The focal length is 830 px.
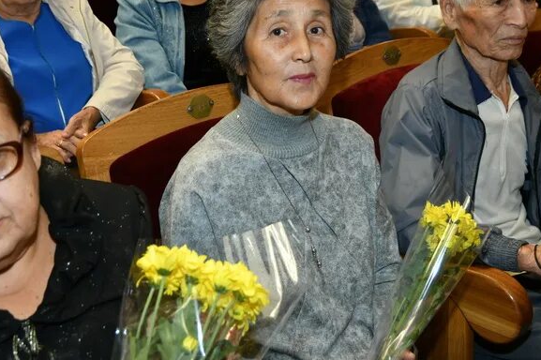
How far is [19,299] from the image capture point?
139 cm

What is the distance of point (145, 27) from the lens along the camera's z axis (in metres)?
2.94

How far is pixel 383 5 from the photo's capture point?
11.9 ft

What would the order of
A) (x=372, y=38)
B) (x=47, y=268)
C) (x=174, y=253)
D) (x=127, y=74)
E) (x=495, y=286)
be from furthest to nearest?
(x=372, y=38) → (x=127, y=74) → (x=495, y=286) → (x=47, y=268) → (x=174, y=253)

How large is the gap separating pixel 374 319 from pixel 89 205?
68 centimetres

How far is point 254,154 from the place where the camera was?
171 cm

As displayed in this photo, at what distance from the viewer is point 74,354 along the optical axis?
1.37 m

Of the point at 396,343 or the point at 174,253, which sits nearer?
the point at 174,253

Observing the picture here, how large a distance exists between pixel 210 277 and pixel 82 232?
0.43m

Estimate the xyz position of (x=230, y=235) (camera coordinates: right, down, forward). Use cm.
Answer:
(-7, 10, 148)

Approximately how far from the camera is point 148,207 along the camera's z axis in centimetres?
172

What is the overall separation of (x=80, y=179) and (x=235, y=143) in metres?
0.32

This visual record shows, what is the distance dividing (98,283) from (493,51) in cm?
124

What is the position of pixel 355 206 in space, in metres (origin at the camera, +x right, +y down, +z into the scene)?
(0.18, 0.06, 1.81)

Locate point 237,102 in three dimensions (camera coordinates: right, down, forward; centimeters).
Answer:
(-8, -19, 202)

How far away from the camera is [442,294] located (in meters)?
1.57

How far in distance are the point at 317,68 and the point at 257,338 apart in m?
0.69

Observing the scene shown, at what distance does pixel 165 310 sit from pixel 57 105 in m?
1.67

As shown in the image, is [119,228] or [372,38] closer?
[119,228]

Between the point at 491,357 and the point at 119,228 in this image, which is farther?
the point at 491,357

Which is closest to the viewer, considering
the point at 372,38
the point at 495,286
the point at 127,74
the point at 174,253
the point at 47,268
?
the point at 174,253

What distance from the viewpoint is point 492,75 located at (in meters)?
2.21

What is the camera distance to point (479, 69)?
7.22ft
